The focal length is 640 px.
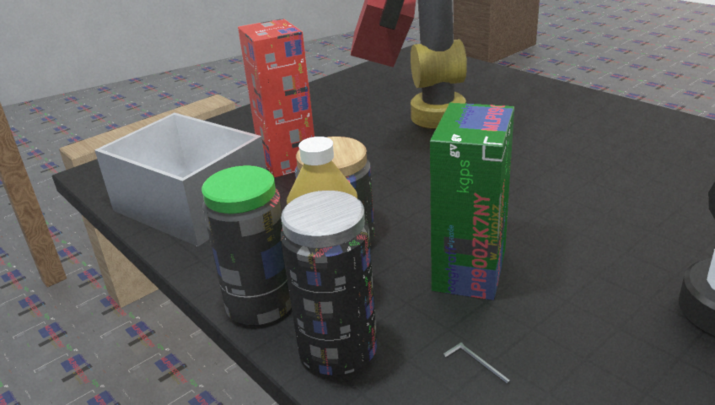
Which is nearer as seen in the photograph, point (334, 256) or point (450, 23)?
point (334, 256)

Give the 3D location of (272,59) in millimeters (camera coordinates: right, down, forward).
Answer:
(-108, -182, 818)

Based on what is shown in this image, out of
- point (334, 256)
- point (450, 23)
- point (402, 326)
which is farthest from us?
point (450, 23)

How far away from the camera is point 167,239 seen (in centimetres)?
78.2

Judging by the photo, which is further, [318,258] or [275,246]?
[275,246]

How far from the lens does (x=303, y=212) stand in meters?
0.52

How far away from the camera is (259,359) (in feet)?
1.96

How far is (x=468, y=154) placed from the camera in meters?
0.57

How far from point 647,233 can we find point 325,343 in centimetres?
40.6

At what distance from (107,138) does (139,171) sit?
4.046ft

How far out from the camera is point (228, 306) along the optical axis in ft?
2.07

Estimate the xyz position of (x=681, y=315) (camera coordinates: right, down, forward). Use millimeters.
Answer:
(307, 107, 608)

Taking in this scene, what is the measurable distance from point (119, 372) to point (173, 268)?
4.142 ft

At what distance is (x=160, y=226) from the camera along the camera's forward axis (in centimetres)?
79.4

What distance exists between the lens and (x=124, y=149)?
833 mm

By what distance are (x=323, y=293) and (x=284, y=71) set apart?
0.40 meters

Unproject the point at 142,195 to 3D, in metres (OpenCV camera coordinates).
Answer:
(-0.262, -0.009, 0.784)

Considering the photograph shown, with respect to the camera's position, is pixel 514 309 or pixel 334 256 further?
pixel 514 309

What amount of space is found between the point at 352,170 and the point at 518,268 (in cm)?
20.6

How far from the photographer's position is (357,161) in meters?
0.67

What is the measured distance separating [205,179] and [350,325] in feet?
0.97

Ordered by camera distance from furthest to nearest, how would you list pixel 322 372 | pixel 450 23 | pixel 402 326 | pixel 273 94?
pixel 450 23 > pixel 273 94 > pixel 402 326 > pixel 322 372

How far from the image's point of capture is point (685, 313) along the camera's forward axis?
60.0cm
